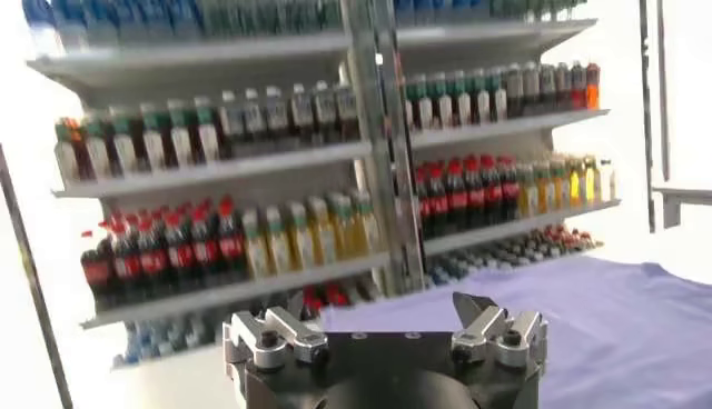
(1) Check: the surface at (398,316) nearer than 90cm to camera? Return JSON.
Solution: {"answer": true}
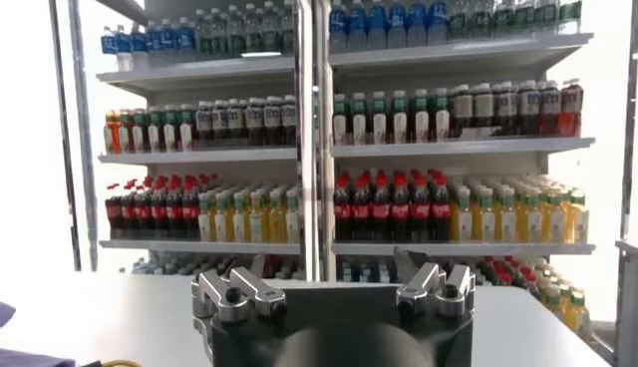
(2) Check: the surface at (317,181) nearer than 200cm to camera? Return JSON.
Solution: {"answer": true}
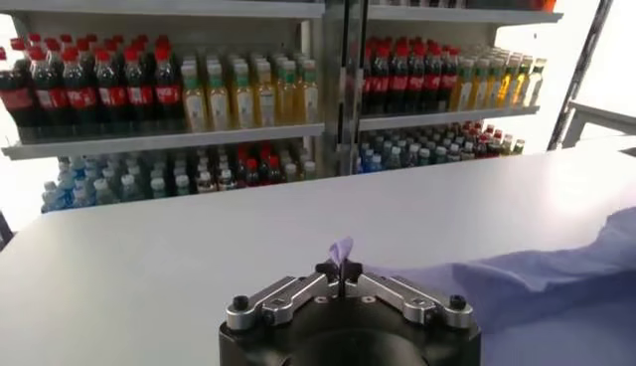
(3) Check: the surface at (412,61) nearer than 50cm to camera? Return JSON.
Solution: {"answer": false}
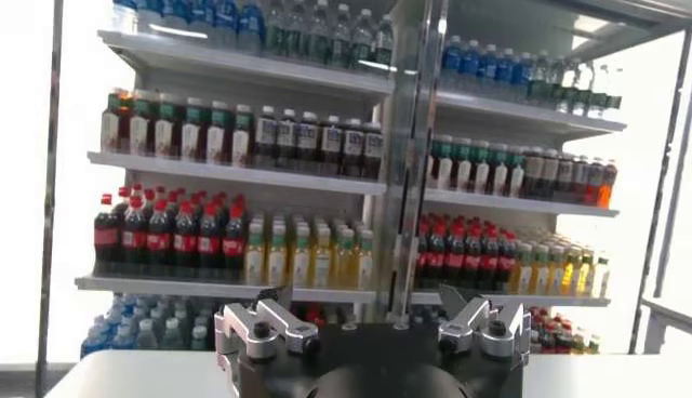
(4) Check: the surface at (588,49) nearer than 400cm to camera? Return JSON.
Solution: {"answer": true}
